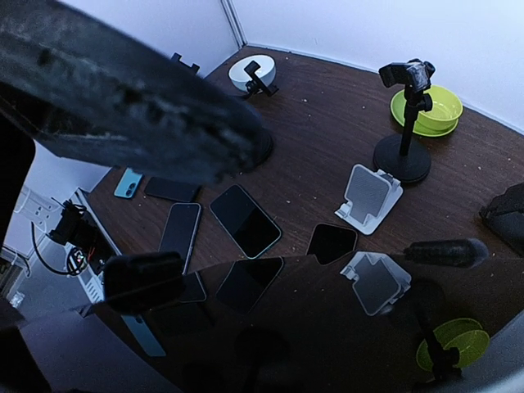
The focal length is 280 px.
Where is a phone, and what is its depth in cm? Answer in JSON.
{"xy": [246, 223], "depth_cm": 48.7}
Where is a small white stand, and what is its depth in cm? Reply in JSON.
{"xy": [372, 194], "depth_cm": 38.1}
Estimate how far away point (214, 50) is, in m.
0.836
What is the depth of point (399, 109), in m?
0.525
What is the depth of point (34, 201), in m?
0.382
